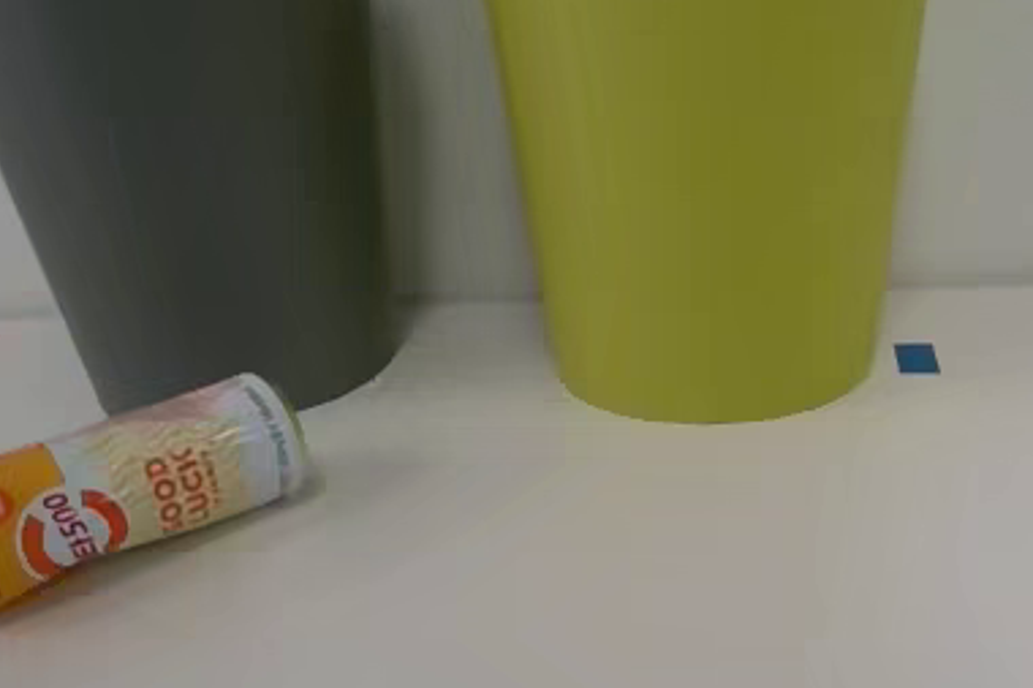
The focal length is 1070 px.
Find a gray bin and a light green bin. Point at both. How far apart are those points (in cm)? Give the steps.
Gray bin: at (180, 123), depth ≈ 43.6 cm
Light green bin: at (710, 112), depth ≈ 40.0 cm
Offset across the image ≈ 21.4 cm
Depth offset = 43.6 - 40.0 = 3.6 cm
Total distance = √(offset across the image² + depth offset²) = √(21.4² + 3.6²) = 21.7 cm
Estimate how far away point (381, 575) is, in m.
0.38
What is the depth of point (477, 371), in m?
0.54
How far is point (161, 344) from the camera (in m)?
0.49
